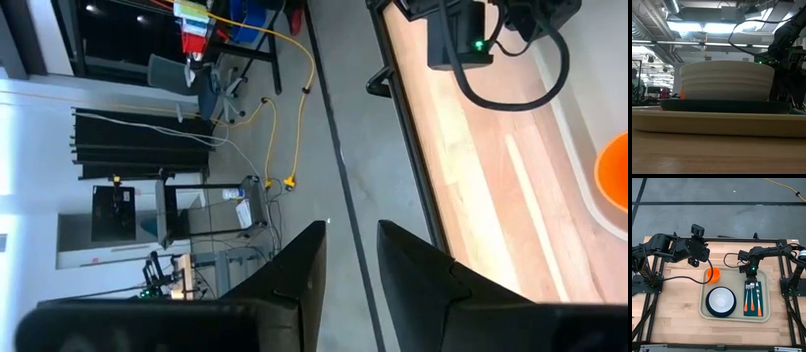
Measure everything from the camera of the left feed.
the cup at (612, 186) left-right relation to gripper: Right
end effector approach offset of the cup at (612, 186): 194 millimetres
